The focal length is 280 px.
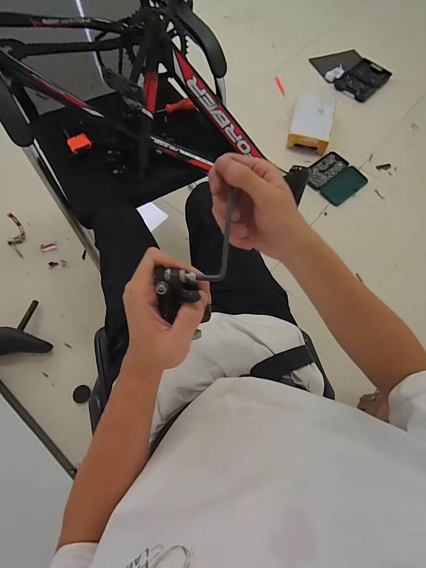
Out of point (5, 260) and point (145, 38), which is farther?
point (5, 260)

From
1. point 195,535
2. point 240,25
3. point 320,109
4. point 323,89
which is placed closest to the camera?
point 195,535

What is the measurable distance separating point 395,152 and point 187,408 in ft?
5.290

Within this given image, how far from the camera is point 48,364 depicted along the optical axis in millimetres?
972

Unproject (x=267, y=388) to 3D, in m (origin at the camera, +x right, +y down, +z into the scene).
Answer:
(0.067, 0.128, 0.346)

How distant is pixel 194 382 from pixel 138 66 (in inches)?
26.92

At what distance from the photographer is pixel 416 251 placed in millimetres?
1184

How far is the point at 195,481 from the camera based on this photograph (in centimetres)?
25.7

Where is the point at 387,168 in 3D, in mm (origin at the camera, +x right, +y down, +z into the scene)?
(846, -560, 1366)

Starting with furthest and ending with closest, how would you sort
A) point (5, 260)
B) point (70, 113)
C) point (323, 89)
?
point (323, 89) → point (5, 260) → point (70, 113)

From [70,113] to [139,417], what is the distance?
847 mm

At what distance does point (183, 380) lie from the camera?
0.374 metres

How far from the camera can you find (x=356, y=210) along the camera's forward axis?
1279 millimetres

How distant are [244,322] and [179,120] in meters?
0.683

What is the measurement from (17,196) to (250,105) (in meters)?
1.270

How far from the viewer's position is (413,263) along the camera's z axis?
1170 millimetres

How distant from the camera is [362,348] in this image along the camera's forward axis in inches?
13.38

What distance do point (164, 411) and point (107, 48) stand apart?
83.3 cm

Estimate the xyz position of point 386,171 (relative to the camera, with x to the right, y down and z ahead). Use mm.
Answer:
(834, -544, 1359)

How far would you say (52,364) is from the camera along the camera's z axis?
3.195ft

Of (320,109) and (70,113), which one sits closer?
(70,113)

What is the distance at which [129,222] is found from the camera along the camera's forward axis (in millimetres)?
650

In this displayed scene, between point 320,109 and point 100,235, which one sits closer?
point 100,235
